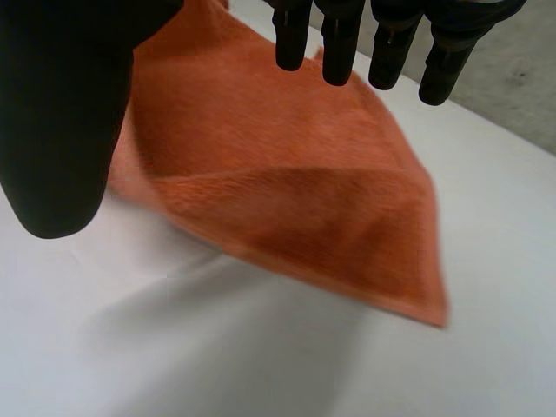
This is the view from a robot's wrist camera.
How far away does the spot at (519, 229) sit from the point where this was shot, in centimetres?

Somewhere near 30.1 centimetres.

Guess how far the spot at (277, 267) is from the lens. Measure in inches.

It's about 8.0 inches away.

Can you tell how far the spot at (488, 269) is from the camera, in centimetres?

Its depth is about 24.8 centimetres.

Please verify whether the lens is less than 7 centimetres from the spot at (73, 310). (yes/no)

no

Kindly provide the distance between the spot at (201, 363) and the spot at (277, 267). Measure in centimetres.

Around 6.9 centimetres, point to point.

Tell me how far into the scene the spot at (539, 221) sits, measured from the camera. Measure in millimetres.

The camera is 326 millimetres from the spot at (539, 221).

